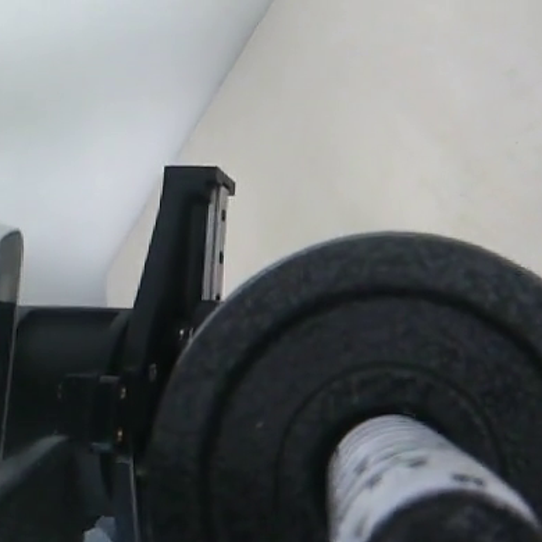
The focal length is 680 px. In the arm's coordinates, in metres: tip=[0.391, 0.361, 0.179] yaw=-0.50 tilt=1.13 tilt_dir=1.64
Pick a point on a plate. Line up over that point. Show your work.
Plate: at (260, 416)
Spot straight below the gripper: (366, 488)
Offset right in the image ≈ -0.003 m
Offset up in the image ≈ 0.009 m
Image right, in the arm's axes = (cos(yaw), sin(yaw)) = (cos(-0.50), sin(-0.50)) = (0.878, -0.479)
Image up, in the arm's axes = (-sin(yaw), cos(yaw)) = (0.479, 0.878)
Move = offset right · image right + offset up · image up = -0.003 · (0.878, -0.479) + 0.009 · (0.479, 0.878) = (0.002, 0.009) m
Target = tip + move = (0.391, 0.361) + (0.002, 0.009) = (0.393, 0.370) m
Length of the move = √(0.002² + 0.009²) = 0.009 m
Lined up before moving (within 0.02 m)? 0.009 < 0.02, so yes
